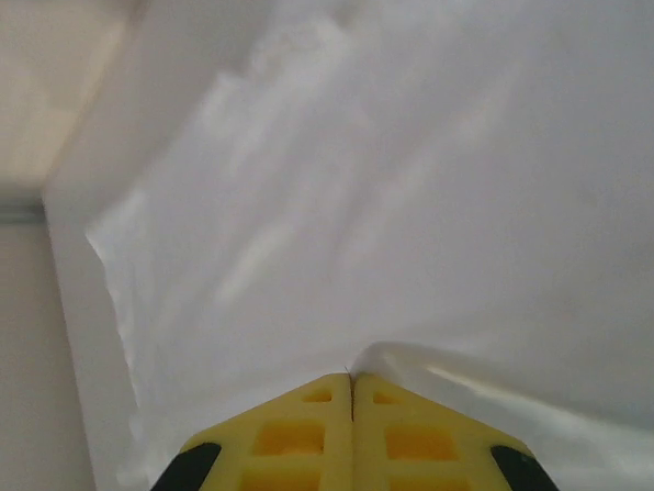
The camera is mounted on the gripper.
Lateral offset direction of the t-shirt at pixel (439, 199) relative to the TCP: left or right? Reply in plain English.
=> The t-shirt at pixel (439, 199) is positioned to the gripper's right.
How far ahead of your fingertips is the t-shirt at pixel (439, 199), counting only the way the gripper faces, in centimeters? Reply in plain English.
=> The forward distance from the fingertips along the approach axis to the t-shirt at pixel (439, 199) is 15.2 centimetres.
